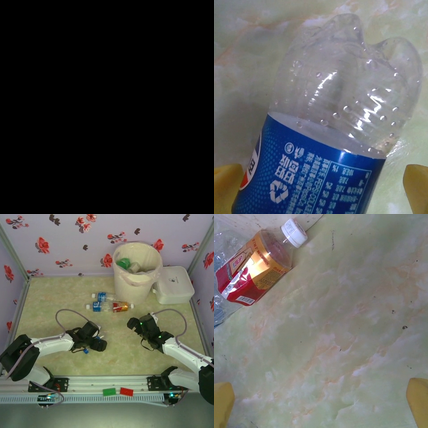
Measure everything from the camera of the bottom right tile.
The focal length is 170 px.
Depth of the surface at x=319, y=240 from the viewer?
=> I'd say 22.5cm.
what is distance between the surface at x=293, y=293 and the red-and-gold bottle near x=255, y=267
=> I'd say 5.7cm.
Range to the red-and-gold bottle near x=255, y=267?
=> About 20.5cm.
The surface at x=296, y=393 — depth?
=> It's roughly 20.6cm from the lens.
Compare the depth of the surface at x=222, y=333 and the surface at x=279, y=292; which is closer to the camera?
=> Going with the surface at x=279, y=292.
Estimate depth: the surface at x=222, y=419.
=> About 8.4cm from the camera.
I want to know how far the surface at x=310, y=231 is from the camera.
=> Its depth is about 23.5cm.
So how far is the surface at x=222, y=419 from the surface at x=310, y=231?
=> Close to 23.0cm.
